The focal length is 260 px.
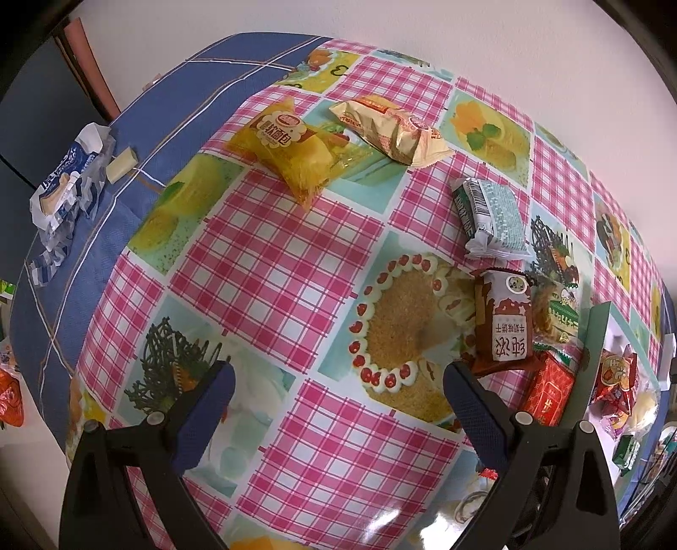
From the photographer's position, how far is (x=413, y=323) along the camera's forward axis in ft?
0.563

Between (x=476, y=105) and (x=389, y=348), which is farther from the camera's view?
(x=476, y=105)

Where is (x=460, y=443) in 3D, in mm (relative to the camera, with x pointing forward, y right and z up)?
(150, 89, -111)

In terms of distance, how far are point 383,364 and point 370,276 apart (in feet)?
0.199

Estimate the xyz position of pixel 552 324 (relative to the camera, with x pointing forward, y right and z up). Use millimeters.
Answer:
(154, 172, -27)

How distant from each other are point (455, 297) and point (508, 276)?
4.3cm

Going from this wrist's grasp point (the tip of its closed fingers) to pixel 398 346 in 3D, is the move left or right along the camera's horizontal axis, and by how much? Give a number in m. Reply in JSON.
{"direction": "right", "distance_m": 0.041}

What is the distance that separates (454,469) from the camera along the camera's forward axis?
14.5 cm

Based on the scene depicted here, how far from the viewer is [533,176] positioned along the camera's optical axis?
0.695 feet

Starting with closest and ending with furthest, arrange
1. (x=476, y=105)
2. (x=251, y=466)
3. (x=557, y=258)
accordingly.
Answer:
(x=251, y=466) → (x=557, y=258) → (x=476, y=105)

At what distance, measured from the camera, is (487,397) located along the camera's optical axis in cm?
7.7

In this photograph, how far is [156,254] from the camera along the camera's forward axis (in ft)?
0.569

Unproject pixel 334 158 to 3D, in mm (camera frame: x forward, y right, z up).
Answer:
(164, -2, 91)

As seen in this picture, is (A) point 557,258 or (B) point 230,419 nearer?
(B) point 230,419

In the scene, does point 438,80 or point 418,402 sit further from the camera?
point 438,80

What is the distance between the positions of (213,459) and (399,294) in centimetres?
18.0

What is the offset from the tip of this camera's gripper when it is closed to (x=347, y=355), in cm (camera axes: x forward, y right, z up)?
(3.4, 0.7, -0.7)

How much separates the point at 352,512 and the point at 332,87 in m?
0.406

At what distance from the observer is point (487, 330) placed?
155 mm

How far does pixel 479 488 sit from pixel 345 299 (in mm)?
192

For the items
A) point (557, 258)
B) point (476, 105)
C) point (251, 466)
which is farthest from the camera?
point (476, 105)

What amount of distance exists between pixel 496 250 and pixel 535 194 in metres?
0.121

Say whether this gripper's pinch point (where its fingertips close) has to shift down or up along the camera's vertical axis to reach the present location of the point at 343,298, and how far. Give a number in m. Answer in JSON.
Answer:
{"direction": "up", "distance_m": 0.030}

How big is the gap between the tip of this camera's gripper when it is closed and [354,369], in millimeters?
37

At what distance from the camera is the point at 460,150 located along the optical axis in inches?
8.46

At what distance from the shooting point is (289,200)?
191 millimetres

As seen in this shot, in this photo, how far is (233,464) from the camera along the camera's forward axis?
14.1 cm
